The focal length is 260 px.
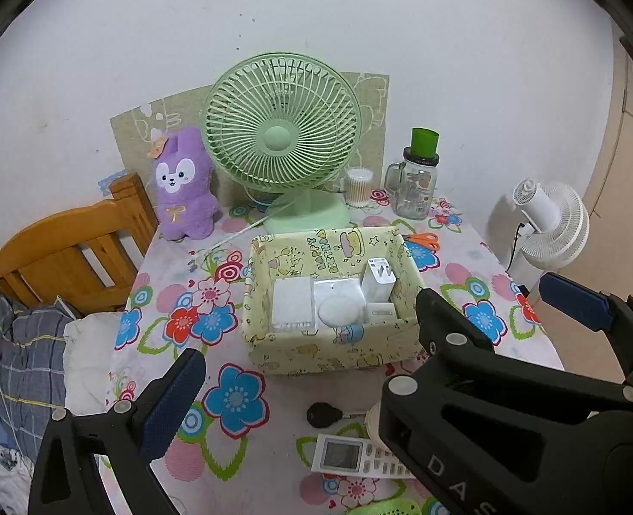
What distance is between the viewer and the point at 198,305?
1.252 ft

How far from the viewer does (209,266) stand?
1.454 ft

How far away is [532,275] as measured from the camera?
1.118 m

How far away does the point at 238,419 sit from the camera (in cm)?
25.5

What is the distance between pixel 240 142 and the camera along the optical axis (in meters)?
0.312

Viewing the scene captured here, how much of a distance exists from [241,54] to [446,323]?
1.752 ft

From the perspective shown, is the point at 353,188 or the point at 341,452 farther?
the point at 353,188

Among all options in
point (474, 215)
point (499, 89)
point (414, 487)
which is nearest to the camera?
point (414, 487)

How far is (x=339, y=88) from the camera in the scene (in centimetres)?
27.8

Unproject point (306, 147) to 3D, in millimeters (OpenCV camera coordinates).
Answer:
(-13, -142, 320)

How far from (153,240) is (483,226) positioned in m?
0.997

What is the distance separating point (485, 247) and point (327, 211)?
1.108ft

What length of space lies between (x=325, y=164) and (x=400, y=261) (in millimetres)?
166

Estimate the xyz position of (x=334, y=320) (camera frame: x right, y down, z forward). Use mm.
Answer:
(24, 84, 341)

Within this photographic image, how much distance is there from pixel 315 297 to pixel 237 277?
0.466 ft

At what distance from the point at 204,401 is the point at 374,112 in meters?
0.606

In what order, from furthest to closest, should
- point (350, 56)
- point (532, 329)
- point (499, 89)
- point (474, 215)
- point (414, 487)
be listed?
1. point (474, 215)
2. point (499, 89)
3. point (350, 56)
4. point (532, 329)
5. point (414, 487)

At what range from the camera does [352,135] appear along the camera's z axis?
0.333 metres

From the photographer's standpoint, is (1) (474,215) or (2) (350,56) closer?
(2) (350,56)

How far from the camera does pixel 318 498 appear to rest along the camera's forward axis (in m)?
0.187

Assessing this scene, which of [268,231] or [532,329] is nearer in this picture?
[532,329]

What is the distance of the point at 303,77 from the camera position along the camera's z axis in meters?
0.259

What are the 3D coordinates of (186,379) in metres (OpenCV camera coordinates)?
(-0.050, 0.046, 0.084)
